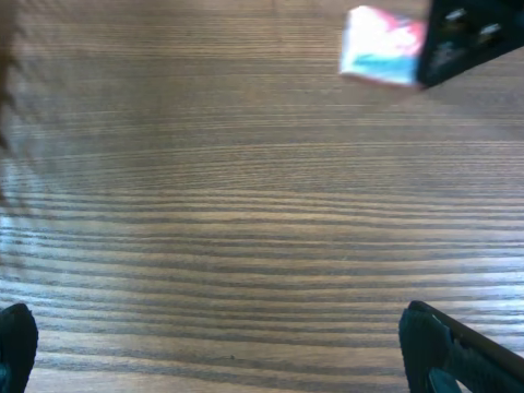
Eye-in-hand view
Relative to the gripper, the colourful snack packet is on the right.
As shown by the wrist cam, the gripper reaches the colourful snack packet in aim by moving up.
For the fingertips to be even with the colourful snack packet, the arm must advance 27 centimeters.
